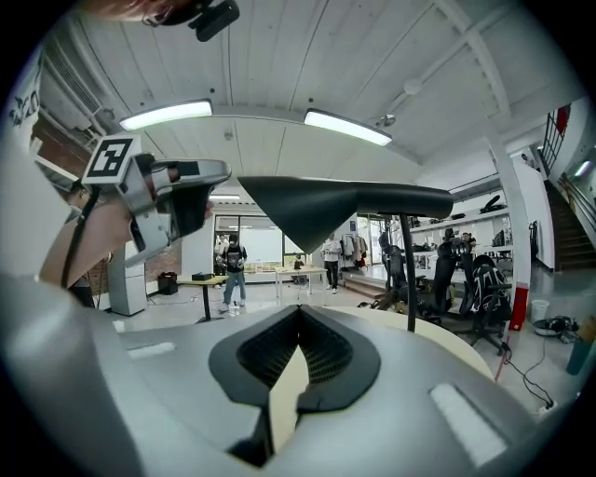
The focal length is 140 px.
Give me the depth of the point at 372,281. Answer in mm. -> 2896 mm
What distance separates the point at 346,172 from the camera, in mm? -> 2502 mm
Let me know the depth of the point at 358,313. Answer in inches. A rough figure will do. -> 24 in
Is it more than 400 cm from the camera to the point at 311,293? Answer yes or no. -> no
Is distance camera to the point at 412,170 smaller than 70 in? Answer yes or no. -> no
